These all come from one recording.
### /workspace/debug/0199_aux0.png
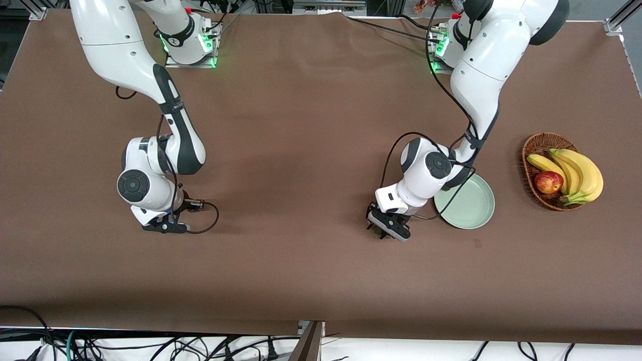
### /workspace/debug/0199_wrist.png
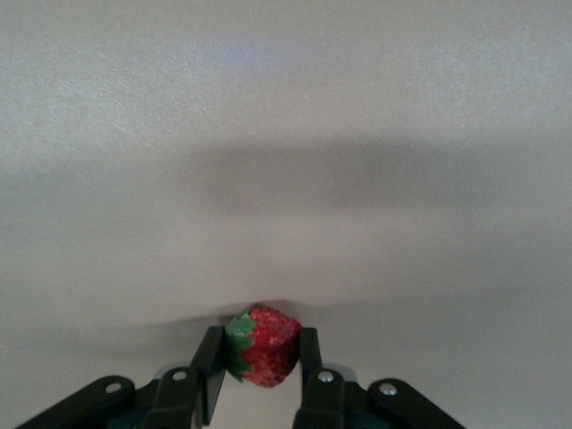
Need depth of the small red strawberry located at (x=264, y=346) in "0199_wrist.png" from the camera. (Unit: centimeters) It's 14.3 cm away.
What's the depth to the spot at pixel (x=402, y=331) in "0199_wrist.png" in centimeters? 17.5 cm.
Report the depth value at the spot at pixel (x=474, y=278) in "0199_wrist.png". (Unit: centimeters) I'd say 17.0 cm.
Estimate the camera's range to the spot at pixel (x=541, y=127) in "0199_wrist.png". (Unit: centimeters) Somewhere near 15.5 cm.
